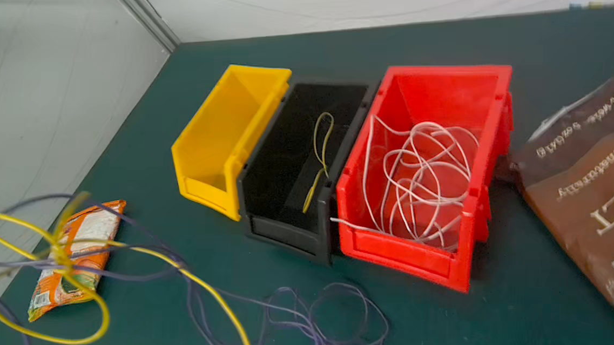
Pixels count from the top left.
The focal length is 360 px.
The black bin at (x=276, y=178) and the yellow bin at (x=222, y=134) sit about 14 centimetres from each other.
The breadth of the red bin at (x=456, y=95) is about 12 centimetres.
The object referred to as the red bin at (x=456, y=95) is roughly 19 centimetres long.
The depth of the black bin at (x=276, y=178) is 44 centimetres.
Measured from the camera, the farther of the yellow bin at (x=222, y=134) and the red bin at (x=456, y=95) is the yellow bin.
